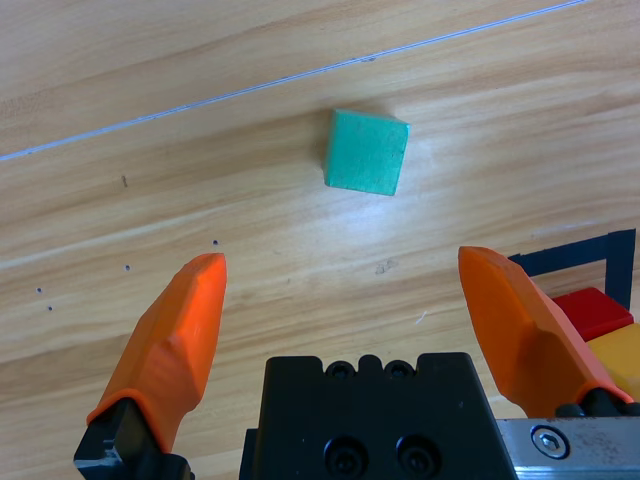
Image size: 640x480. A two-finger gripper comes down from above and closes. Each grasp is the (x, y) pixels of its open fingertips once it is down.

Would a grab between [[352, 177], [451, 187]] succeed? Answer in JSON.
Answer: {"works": false, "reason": "finger_hits_object"}

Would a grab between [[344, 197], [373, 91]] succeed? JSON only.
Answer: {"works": true}

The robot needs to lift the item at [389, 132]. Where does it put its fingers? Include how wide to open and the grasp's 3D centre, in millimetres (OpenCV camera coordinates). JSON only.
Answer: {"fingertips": [[307, 138], [409, 155]], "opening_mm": 64, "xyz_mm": [25, -59, 240]}

